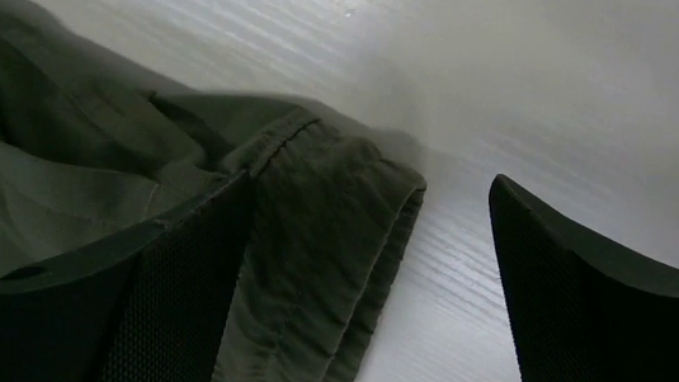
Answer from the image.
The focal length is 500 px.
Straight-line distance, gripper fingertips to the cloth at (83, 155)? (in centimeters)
11.5

